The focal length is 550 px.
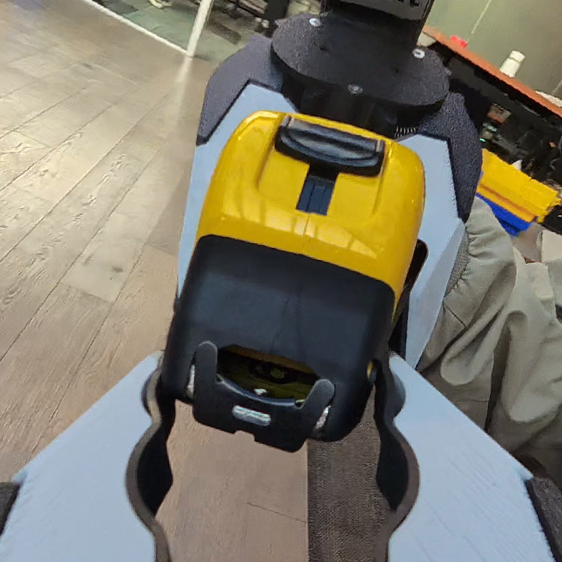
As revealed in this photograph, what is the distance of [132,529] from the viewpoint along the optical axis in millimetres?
75

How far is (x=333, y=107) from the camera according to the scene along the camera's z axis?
233 millimetres

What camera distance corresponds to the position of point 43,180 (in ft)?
7.131

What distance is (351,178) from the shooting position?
126 millimetres

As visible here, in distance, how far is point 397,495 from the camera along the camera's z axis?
3.74 inches

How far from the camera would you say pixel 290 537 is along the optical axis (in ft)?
3.940
